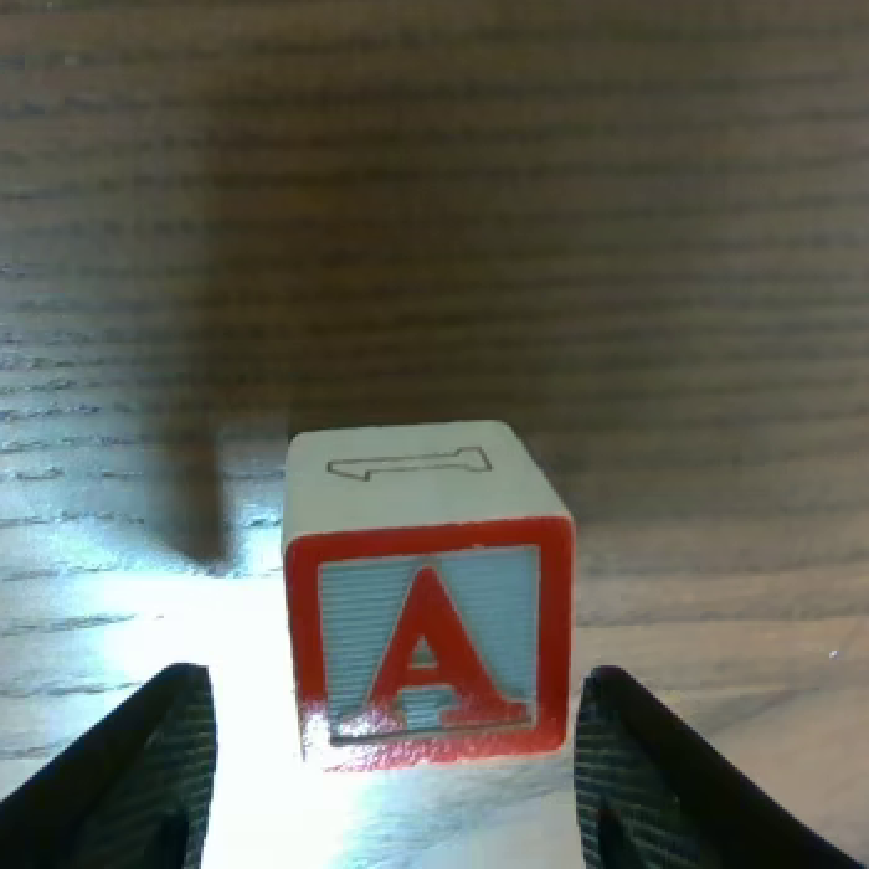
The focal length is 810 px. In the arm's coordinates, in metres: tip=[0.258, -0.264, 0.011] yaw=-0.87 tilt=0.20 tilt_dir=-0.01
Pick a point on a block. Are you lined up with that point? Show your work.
Block: pixel (428, 530)
Spot straight below the gripper: (380, 708)
Gap right in the picture ~ 0.003 m
Gap up in the picture ~ 0.026 m
Picture right, in the arm's axes = (cos(yaw), sin(yaw)) = (cos(-0.87), sin(-0.87)) = (0.645, -0.764)
Picture up, in the arm's axes = (-sin(yaw), cos(yaw)) = (0.764, 0.645)
Move = gap right * picture right + gap up * picture up = 0.003 * (0.645, -0.764) + 0.026 * (0.764, 0.645) = (0.022, 0.014) m
Target = tip + move = (0.258, -0.264) + (0.022, 0.014) = (0.280, -0.250) m
Length of the move = sqrt(0.022**2 + 0.014**2) = 0.026 m
Lined up (within 0.02 m)? 0.026 >= 0.02, so no
